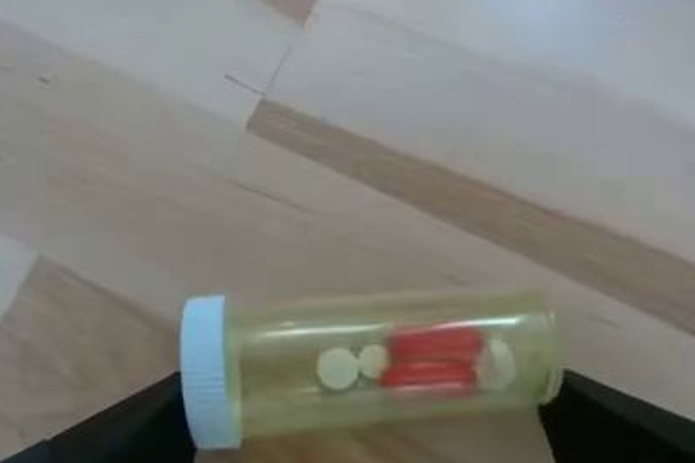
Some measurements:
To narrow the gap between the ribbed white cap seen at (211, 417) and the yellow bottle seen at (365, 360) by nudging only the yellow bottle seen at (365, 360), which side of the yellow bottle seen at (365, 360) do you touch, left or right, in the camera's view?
right
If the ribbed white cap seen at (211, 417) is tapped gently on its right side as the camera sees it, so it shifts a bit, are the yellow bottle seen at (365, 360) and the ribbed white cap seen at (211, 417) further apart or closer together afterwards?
further apart
